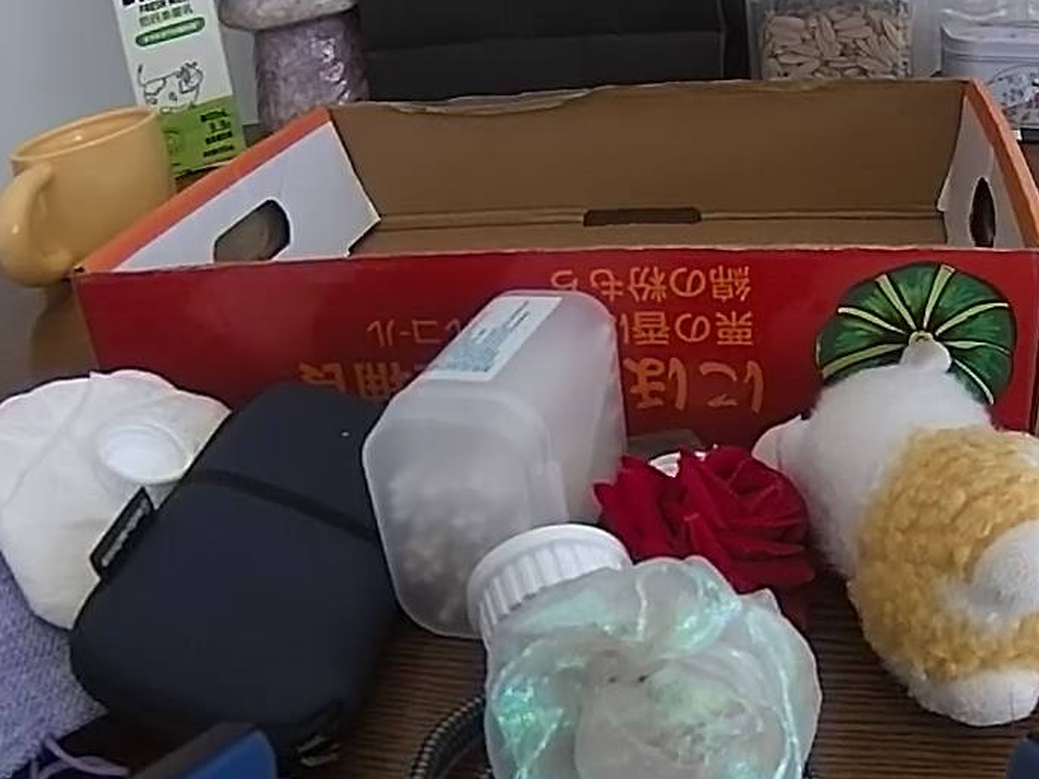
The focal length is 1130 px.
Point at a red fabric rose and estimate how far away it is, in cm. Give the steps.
Pixel: (738, 514)
Edge pixels: (615, 476), (806, 546)
Span in the image = √((806 - 615)² + (546 - 476)²) = 203 px
Physical span ≈ 5.0 cm
Distance from the camera = focal length × physical span / span in the image = 1130 × 5.0 / 203 = 27.8 cm
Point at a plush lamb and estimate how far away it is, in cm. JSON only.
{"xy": [1000, 563], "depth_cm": 21.7}
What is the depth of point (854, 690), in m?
0.263
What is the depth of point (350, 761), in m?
0.256
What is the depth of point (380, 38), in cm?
73.8
